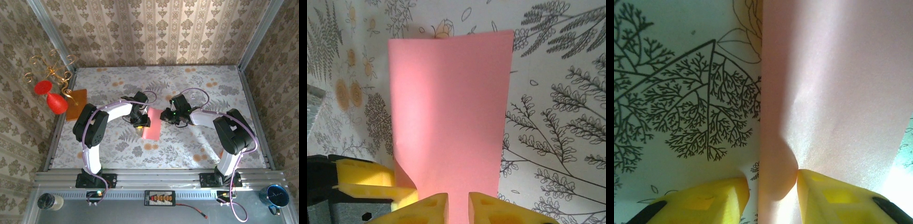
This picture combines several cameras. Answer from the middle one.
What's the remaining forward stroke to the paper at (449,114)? 58 millimetres
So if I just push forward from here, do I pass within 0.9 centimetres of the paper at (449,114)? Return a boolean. False
